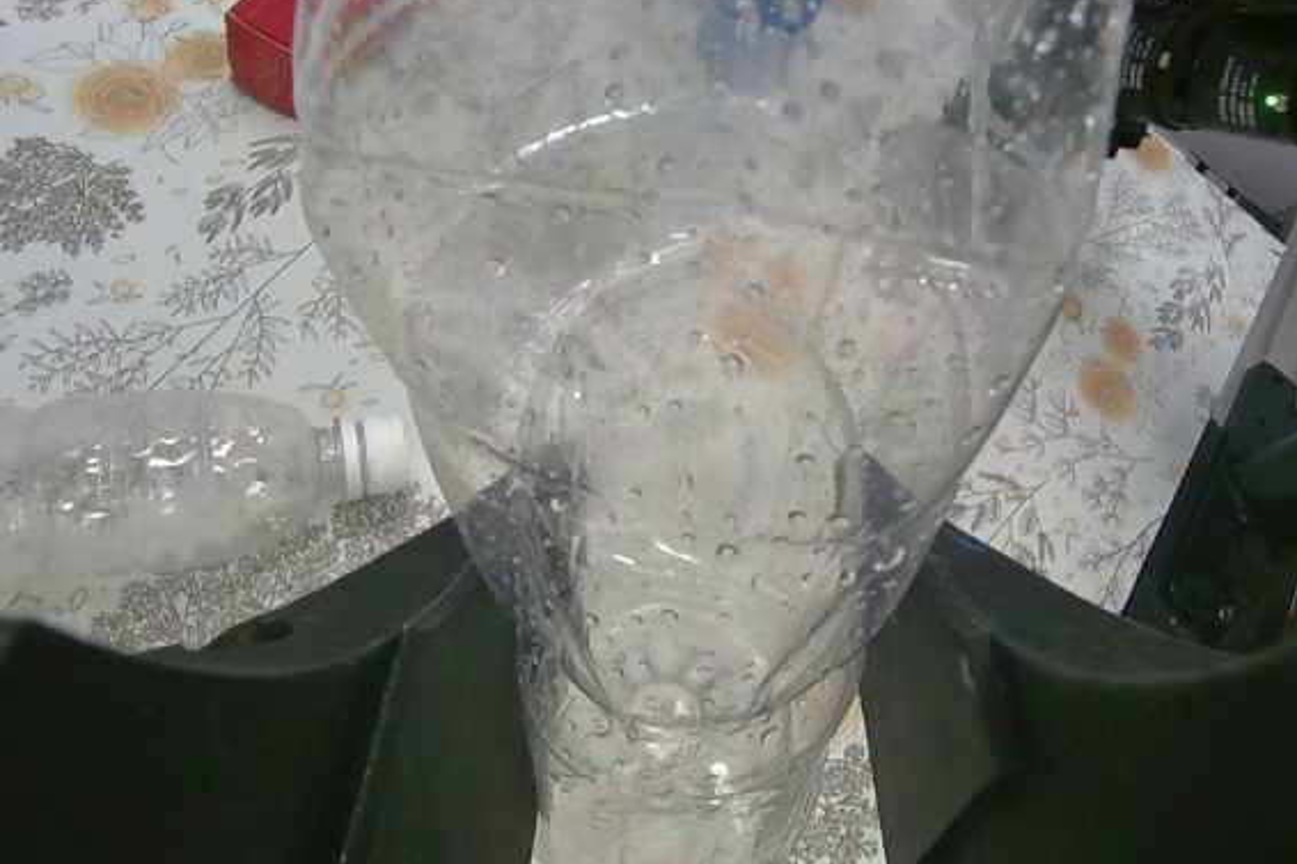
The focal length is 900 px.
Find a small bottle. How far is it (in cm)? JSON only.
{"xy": [166, 480], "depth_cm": 29.3}
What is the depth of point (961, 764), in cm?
7.2
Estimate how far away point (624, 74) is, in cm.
8.0
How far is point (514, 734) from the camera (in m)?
0.104
